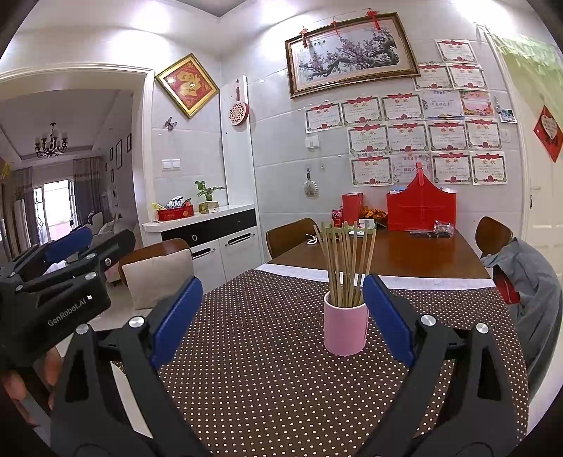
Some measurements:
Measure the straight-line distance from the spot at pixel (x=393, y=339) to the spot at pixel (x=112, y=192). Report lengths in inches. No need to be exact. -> 210 in
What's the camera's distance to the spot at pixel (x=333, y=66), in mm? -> 1255 mm
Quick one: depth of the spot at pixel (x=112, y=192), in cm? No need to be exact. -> 374 cm
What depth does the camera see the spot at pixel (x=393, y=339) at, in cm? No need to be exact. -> 7 cm
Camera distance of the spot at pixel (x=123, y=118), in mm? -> 2837 mm
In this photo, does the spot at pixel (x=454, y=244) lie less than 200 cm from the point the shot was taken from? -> yes
